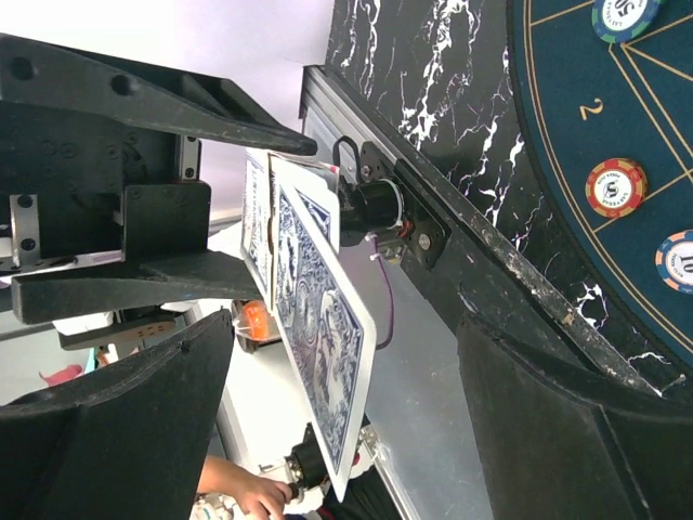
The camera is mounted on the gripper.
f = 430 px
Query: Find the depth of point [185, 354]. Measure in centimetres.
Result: Looks like 10.7 centimetres.
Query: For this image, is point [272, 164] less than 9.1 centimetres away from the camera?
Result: No.
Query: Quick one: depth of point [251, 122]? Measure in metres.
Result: 0.196 metres.
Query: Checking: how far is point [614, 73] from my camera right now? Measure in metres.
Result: Depth: 0.284 metres.
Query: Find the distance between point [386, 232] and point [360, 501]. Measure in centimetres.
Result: Roughly 73.8 centimetres.
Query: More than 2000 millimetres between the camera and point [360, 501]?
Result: No.
